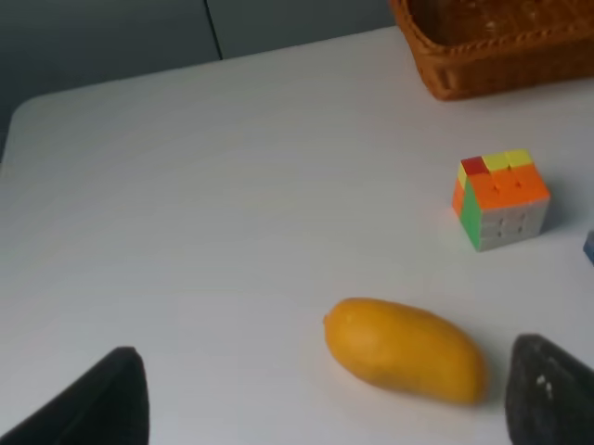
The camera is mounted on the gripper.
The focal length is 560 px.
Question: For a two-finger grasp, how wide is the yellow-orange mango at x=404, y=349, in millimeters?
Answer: 57 millimeters.

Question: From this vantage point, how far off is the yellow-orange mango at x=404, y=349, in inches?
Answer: 14.8 inches.

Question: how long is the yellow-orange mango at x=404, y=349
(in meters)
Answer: 0.114 meters.

